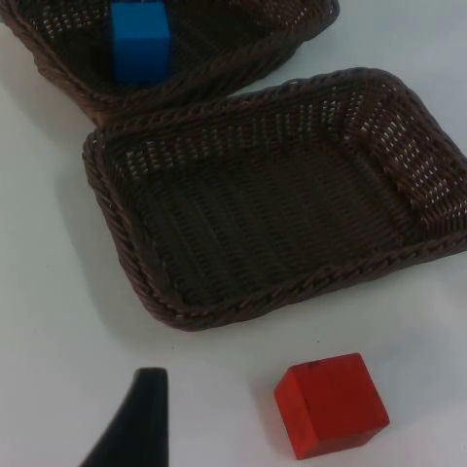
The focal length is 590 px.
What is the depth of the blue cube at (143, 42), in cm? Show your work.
Actual size ~ 5.2 cm
Opposite edges: (112, 44), (171, 41)
Apparent size = sqrt((171 - 112)**2 + (44 - 41)**2) = 59 px
Depth = focal length * actual size / apparent size = 590 * 5.2 / 59 = 52.0 cm
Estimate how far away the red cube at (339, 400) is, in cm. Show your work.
Actual size ~ 6.3 cm
Opposite edges: (284, 421), (375, 388)
Apparent size = sqrt((375 - 284)**2 + (421 - 388)**2) = 97 px
Depth = focal length * actual size / apparent size = 590 * 6.3 / 97 = 38.3 cm
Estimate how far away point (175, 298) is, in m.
0.399
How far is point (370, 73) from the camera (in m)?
0.532
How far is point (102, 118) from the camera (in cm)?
48.5
